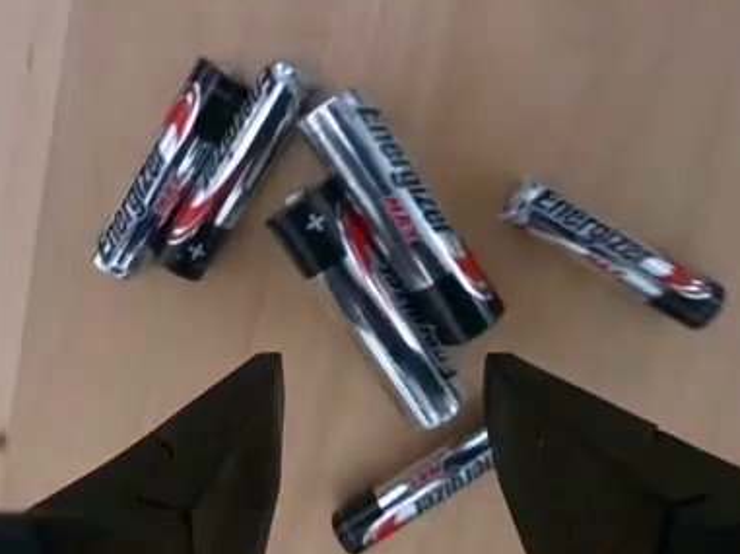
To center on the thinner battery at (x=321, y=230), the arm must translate left.
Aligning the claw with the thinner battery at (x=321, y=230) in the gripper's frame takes 1.3 cm left and 2.5 cm up.
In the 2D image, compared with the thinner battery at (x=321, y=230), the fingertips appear lower.
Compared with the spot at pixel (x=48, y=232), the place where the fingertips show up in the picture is lower.
